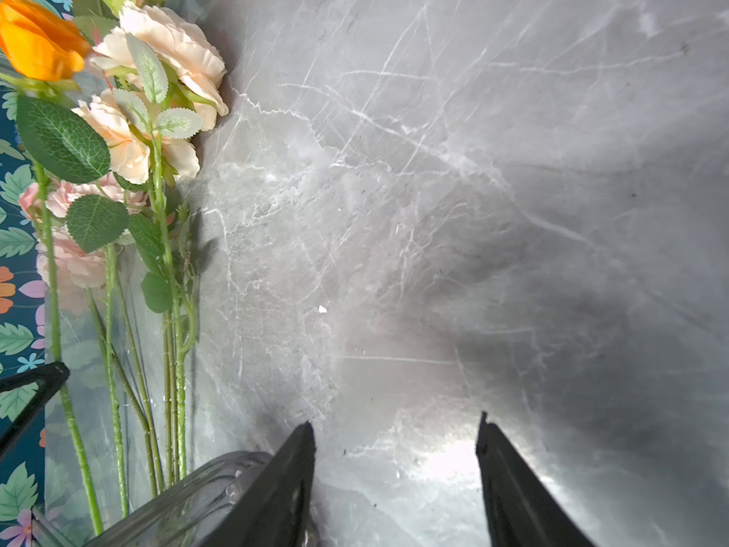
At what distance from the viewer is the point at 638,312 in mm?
90

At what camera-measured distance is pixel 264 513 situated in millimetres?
64

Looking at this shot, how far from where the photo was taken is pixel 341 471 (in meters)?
0.166

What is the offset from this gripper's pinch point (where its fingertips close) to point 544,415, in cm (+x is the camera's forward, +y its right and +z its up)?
(1.2, 5.7, -0.1)

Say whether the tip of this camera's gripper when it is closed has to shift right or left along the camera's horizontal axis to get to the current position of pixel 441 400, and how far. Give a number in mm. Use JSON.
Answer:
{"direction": "right", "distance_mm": 26}

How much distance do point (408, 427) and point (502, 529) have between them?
2.67 inches

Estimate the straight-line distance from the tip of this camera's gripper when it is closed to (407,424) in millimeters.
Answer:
51

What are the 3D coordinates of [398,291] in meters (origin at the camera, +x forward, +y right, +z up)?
(0.145, 0.017, -0.008)

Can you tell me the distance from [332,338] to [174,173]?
19.0 cm

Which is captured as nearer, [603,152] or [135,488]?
[603,152]

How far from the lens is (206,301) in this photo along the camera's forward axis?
10.00 inches

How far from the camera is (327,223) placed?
174 millimetres

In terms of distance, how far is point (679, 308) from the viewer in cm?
8.4

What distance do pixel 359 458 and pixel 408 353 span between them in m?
0.060

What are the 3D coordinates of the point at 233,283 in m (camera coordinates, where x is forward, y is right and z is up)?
(0.231, -0.093, -0.006)

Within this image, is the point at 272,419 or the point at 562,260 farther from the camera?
the point at 272,419

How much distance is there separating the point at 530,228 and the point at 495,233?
1.3 centimetres

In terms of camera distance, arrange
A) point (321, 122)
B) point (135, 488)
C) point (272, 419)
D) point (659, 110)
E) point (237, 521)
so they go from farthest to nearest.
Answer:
1. point (135, 488)
2. point (272, 419)
3. point (321, 122)
4. point (659, 110)
5. point (237, 521)

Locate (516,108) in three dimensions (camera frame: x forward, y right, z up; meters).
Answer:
(0.113, 0.060, 0.061)

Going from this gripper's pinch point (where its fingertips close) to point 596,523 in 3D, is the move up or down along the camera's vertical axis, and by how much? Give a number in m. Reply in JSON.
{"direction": "down", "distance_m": 0.031}

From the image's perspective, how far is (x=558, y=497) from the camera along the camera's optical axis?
0.104m

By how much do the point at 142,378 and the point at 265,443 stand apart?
0.628ft

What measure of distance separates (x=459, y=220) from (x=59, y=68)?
28.0cm

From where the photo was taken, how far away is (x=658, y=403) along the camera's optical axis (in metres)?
0.087

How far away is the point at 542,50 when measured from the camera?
0.353ft

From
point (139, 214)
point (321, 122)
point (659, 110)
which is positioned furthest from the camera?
point (139, 214)

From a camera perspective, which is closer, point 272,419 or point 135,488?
point 272,419
